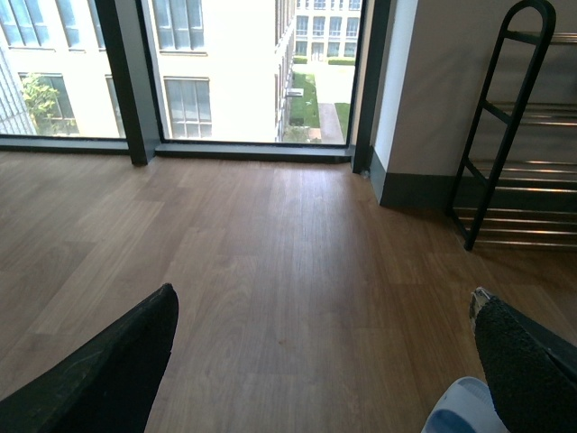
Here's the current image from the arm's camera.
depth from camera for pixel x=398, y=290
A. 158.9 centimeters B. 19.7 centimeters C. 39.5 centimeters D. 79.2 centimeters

D

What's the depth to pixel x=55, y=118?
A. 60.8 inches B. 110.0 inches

A

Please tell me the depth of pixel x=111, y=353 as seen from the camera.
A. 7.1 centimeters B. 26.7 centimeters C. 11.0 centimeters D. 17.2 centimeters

A

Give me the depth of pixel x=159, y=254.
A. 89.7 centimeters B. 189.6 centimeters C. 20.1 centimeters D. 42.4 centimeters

A

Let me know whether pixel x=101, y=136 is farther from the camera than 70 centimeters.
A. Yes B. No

A

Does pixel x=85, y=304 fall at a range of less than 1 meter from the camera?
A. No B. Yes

B

